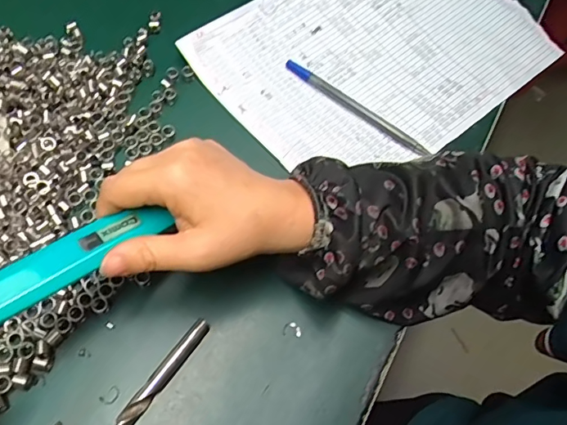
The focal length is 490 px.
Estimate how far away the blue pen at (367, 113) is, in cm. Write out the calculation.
Opposite edges: (286, 63), (429, 156)
Physical span across the line of sight ≈ 13.9 cm
Apparent span = sqrt((429 - 286)^2 + (156 - 63)^2) = 171 px
Depth = focal length * physical span / apparent span = 490 * 13.9 / 171 = 39.8 cm
